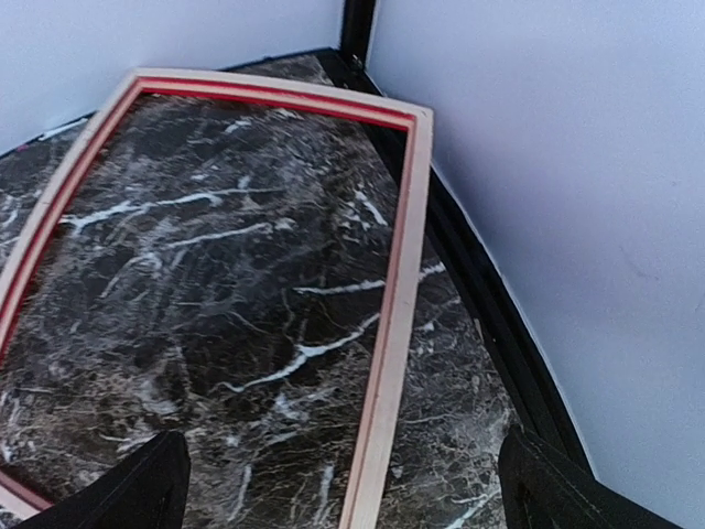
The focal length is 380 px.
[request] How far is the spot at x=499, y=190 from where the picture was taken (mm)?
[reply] Around 312mm.
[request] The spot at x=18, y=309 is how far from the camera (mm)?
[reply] Around 239mm.
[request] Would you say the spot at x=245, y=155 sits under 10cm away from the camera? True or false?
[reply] False.
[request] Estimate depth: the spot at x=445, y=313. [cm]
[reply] Around 27.6cm.
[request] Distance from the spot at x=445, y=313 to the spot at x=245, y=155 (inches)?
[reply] Around 8.6in.
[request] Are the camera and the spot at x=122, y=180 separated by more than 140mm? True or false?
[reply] True.
